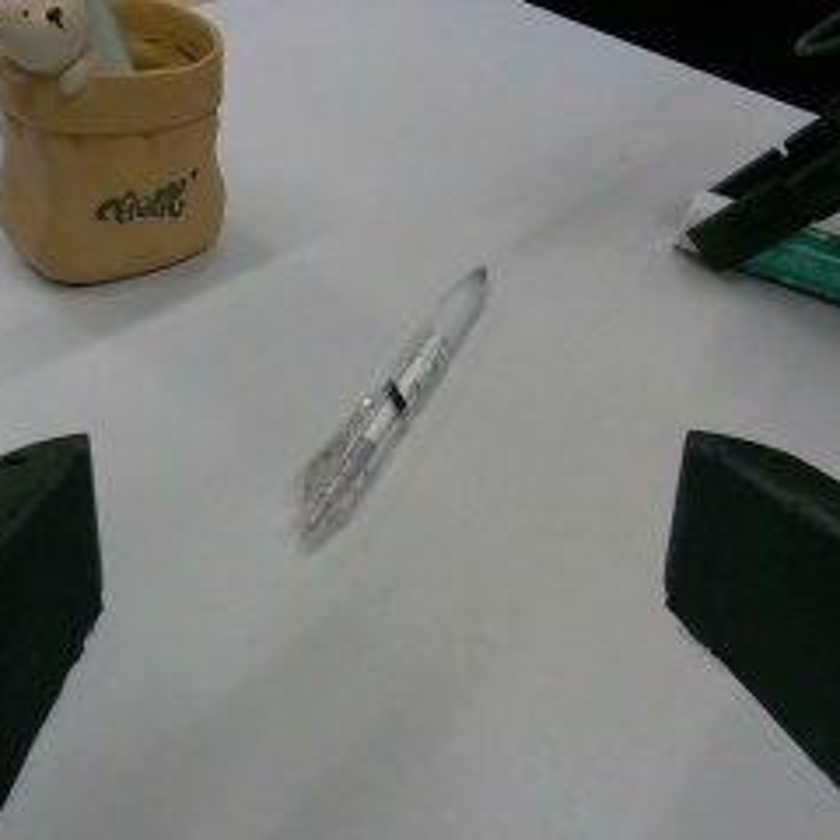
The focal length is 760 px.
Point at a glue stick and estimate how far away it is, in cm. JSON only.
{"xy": [824, 264], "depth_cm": 31.2}
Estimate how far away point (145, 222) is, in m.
0.267
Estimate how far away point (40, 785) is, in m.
0.163
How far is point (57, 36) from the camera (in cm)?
21.3
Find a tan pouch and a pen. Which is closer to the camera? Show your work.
Tan pouch: pixel (110, 194), depth ≈ 25.4 cm
Pen: pixel (344, 463), depth ≈ 22.9 cm
Depths: 22.9 < 25.4
Closer: pen
